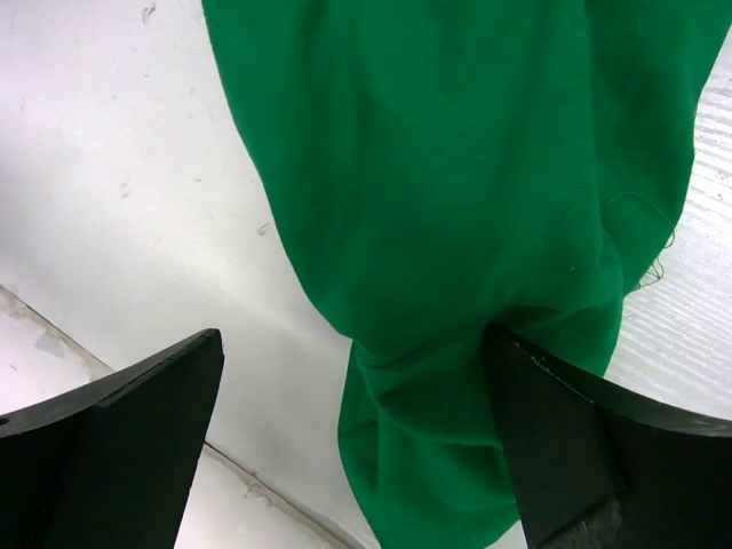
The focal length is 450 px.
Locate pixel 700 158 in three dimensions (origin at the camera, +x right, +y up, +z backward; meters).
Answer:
(0.108, 0.039, -0.145)

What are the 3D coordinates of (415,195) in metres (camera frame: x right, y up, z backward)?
(0.014, 0.025, -0.134)

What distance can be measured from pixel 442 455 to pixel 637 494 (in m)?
0.09

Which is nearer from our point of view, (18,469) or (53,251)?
(18,469)

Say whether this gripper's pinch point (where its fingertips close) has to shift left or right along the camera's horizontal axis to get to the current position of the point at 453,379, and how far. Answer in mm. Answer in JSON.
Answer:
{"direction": "right", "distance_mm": 33}

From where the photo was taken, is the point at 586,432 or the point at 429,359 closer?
the point at 586,432

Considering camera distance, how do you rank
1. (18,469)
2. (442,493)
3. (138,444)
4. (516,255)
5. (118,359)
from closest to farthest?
(18,469), (138,444), (516,255), (442,493), (118,359)

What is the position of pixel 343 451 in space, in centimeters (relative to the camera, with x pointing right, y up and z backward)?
(-1.0, -7.3, -19.1)

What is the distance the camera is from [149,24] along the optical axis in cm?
21.4

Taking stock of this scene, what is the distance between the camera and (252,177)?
0.20 metres

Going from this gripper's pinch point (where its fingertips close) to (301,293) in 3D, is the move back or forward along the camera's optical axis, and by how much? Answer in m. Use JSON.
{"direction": "forward", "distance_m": 0.054}

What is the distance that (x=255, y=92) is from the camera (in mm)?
146

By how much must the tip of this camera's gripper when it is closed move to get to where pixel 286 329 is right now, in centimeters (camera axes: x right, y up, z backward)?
(-3.2, -0.5, -5.8)

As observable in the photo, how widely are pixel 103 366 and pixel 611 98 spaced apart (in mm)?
270

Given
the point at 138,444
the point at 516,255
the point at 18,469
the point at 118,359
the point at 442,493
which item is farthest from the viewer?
the point at 118,359

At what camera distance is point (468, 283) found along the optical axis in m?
0.13

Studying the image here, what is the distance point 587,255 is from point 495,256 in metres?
0.03

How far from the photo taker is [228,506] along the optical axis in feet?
0.75

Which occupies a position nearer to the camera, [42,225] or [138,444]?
[138,444]

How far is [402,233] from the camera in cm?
13.6

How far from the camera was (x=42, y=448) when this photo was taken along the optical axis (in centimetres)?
6.8

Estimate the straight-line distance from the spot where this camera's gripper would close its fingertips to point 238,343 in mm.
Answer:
90

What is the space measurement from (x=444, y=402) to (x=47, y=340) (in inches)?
9.60

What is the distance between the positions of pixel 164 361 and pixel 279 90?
0.09m

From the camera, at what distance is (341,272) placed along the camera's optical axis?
5.65 inches

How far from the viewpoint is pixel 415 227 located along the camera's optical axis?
0.442ft

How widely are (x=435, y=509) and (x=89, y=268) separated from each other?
0.22 metres
